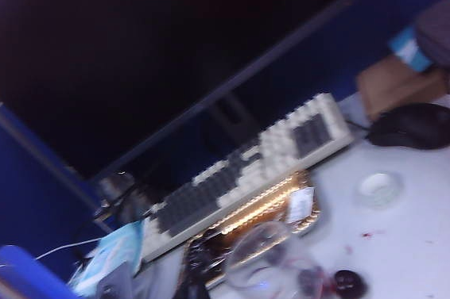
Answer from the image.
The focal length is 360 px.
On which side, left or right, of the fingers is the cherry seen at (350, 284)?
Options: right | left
right

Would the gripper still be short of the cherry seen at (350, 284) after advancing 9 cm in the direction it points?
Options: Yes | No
Yes

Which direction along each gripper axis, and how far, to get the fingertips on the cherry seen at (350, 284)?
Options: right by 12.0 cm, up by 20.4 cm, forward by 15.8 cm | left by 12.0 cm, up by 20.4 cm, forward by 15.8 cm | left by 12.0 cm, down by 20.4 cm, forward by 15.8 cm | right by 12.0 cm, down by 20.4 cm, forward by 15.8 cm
right by 12.0 cm, down by 20.4 cm, forward by 15.8 cm

